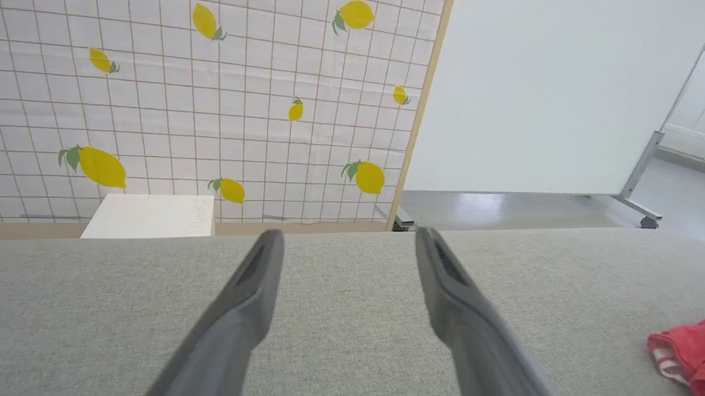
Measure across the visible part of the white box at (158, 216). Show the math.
Physical span ~ 22.5 cm
Edges: (94, 216), (213, 216)
Apparent span = 213 - 94 = 119 px
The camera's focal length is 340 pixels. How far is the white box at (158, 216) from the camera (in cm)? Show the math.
Distance = focal length * physical span / apparent span = 340 * 22.5 / 119 = 64.3 cm
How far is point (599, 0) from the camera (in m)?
0.961
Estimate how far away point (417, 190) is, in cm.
115.9
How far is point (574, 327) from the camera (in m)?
0.263
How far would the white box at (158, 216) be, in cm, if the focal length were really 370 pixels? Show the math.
Distance = focal length * physical span / apparent span = 370 * 22.5 / 119 = 70.0 cm
